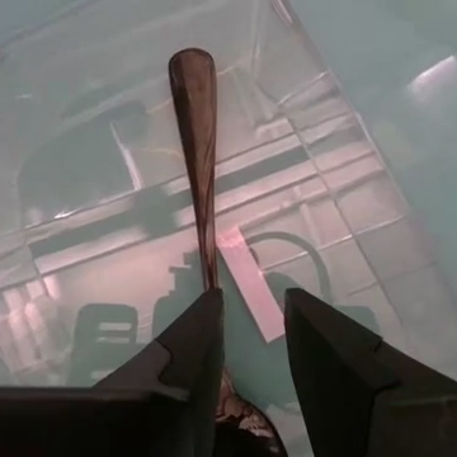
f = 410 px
Is the robot's tool lined up with the black spoon at pixel <196, 152>, allowing 0.02m of error? (yes/no)
=> no
Robot, how far forward along the gripper's axis is the black spoon at pixel <196, 152> from your fingertips (m)?
=> approximately 0.048m
